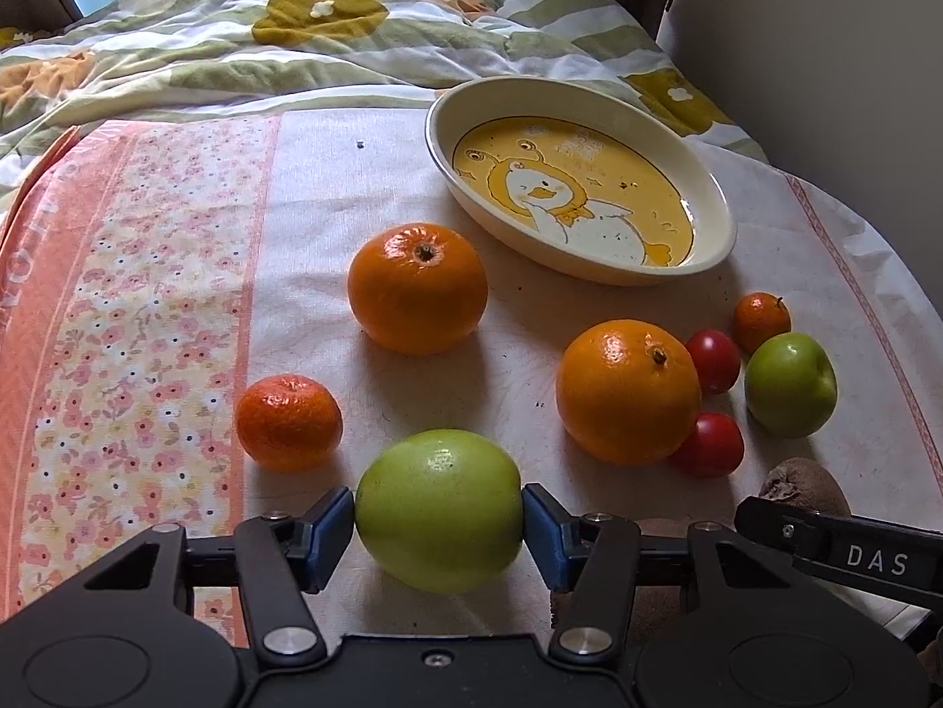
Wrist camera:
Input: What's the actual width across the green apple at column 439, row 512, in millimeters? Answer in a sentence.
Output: The green apple at column 439, row 512 has a width of 48 millimeters.
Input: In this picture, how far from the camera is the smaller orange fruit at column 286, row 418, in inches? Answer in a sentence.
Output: The range from the camera to the smaller orange fruit at column 286, row 418 is 6.5 inches.
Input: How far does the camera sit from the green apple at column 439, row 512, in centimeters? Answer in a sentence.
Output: Relative to the camera, the green apple at column 439, row 512 sits at a depth of 13.1 centimeters.
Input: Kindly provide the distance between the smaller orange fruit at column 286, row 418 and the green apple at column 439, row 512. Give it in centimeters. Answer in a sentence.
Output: The estimated distance from the green apple at column 439, row 512 to the smaller orange fruit at column 286, row 418 is 6.6 centimeters.
